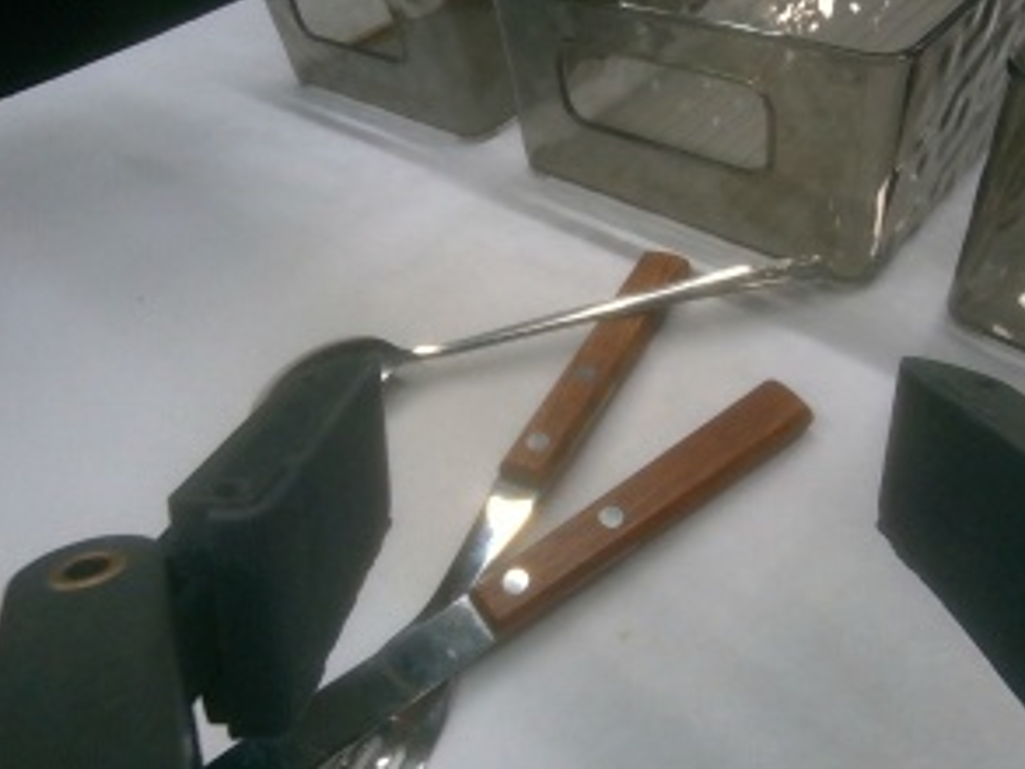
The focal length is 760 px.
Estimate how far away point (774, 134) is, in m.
0.22
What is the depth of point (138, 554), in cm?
6.4
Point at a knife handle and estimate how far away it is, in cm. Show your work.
Position in the image: (750, 431)
Edge pixels: (483, 615), (797, 399)
Span in pixels = √((797 − 483)² + (615 − 399)²) = 381 px
Actual span ≈ 9.6 cm
Depth = focal length × actual span ÷ span in pixels = 760 × 9.6 ÷ 381 = 19.1 cm
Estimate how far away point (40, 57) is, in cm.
61.9
